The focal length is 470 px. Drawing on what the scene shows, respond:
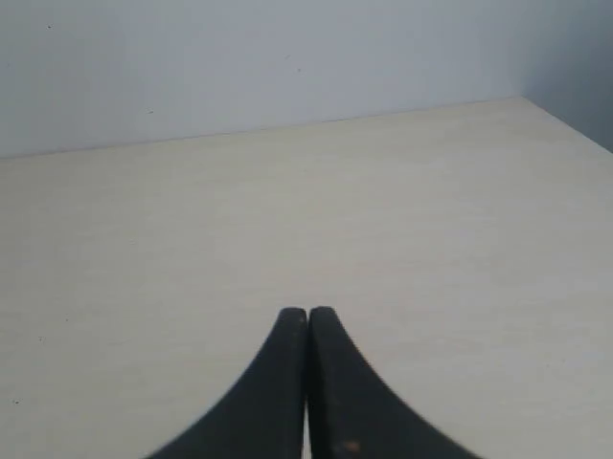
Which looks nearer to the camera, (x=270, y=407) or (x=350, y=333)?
(x=270, y=407)

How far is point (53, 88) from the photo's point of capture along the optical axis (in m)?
0.61

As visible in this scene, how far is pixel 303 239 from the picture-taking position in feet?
1.49

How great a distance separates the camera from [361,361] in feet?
0.29

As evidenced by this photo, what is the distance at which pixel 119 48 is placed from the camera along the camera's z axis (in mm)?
594

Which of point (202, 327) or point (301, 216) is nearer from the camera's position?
point (202, 327)

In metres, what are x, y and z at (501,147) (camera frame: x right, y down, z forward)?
(0.242, -0.079, 0.585)

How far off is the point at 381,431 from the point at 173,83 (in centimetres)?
62.5

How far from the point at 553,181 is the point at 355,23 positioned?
309 millimetres

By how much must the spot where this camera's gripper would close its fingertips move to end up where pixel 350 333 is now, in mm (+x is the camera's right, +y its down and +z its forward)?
(34, 59, 233)

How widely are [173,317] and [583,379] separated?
0.968ft

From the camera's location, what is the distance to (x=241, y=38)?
1.988 feet

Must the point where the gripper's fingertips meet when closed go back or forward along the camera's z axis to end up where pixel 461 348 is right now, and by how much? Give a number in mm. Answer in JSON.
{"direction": "forward", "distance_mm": 215}

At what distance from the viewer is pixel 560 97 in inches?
28.73

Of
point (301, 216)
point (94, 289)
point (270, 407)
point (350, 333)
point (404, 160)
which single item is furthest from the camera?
point (404, 160)

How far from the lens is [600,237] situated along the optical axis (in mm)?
428

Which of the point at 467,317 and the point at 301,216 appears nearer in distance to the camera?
the point at 467,317

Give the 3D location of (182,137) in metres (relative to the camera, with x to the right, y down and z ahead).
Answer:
(-0.175, -0.107, 0.677)

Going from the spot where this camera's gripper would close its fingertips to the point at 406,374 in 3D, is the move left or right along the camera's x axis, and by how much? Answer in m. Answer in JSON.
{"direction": "right", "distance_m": 0.069}

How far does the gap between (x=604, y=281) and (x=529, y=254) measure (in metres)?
0.06

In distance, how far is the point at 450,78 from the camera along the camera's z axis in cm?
68.1

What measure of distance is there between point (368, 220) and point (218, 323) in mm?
185

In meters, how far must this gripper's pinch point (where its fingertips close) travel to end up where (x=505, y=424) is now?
0.23

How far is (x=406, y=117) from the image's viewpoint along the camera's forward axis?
688mm

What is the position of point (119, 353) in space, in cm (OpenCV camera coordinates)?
(-13.7, 10.5, 35.2)

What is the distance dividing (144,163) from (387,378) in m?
0.43

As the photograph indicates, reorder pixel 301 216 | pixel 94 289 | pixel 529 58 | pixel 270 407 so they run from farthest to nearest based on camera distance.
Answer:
pixel 529 58, pixel 301 216, pixel 94 289, pixel 270 407
